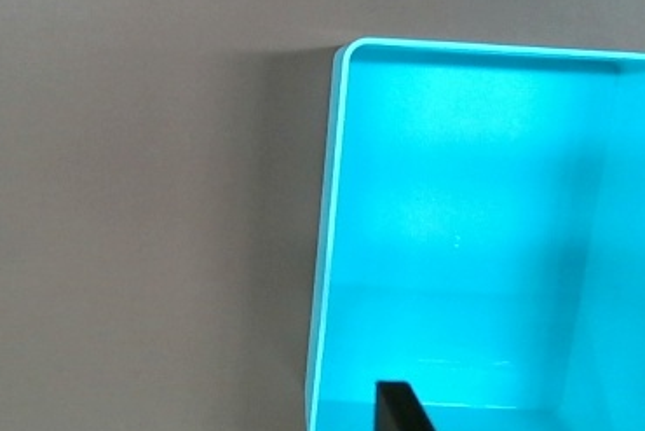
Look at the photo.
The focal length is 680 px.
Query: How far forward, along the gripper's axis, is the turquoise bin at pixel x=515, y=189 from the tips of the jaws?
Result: 34.4 cm
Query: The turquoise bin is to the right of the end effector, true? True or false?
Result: True
